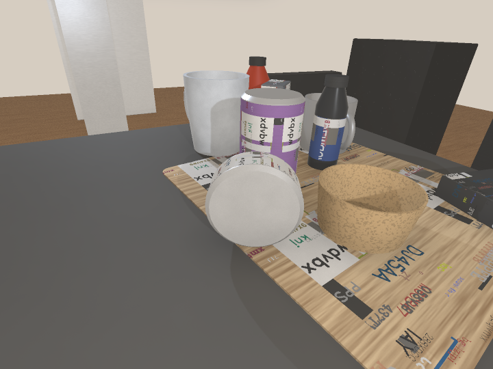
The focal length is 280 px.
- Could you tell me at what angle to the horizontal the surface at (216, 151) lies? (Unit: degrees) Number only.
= 83
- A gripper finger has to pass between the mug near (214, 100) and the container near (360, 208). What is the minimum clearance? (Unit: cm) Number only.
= 17.6
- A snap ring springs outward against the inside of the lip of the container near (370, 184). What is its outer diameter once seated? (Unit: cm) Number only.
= 9.5
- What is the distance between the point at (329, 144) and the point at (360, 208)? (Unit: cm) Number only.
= 17.6
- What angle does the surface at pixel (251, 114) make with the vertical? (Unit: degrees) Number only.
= 0
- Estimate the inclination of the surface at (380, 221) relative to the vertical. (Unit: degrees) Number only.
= 6
